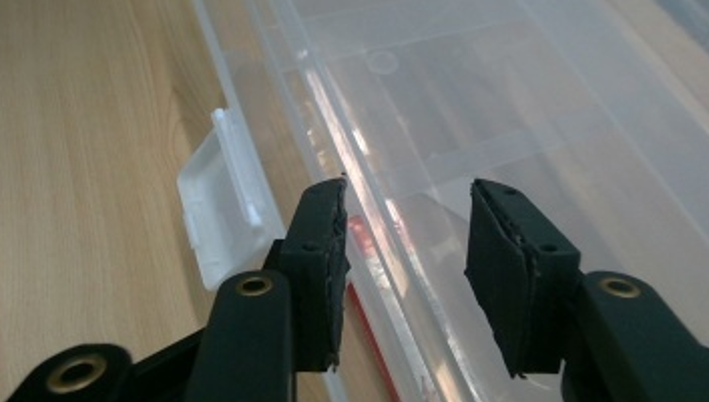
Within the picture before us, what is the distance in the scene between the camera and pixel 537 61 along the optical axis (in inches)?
14.50

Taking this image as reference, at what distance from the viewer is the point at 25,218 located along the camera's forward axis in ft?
0.871

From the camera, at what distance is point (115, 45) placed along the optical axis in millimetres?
333

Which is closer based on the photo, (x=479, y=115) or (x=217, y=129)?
(x=217, y=129)

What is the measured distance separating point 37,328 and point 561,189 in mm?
335

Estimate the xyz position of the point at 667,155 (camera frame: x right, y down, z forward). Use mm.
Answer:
(252, -36, 337)

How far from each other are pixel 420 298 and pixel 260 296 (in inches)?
8.06

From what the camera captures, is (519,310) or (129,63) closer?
(519,310)

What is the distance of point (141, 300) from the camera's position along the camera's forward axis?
0.819ft

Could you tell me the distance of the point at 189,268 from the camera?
26.1 cm

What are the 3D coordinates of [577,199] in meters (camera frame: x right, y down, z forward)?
(0.161, -0.001, 0.308)

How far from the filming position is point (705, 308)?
10.93 inches

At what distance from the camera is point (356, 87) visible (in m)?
0.330

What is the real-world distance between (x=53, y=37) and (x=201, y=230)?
0.235 metres

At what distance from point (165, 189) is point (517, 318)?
25.4 centimetres

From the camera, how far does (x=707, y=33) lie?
41.8 centimetres
